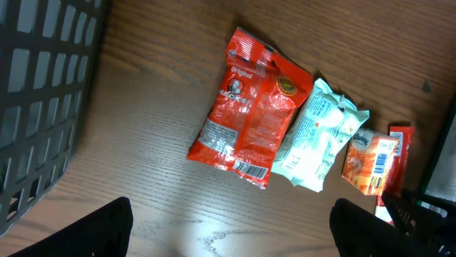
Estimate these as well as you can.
<question>From the wrist cam's point of view, where is the red snack bag at pixel <266, 85> relative to the gripper's aim, horizontally and vertically? Measure in metres. Roughly is fine. Just the number. Positive means right and down.</question>
<answer>[0.04, 0.00]</answer>
<question>Robot, is the red snack packet at pixel <396, 178> under 0.2 meters from your finger tips?</question>
<answer>nope</answer>
<question>How far is it, along the gripper's heading, from the fingertips to the red snack bag at pixel <266, 85>? Measure in metres. Roughly is fine. Just the number.</question>
<answer>0.18</answer>
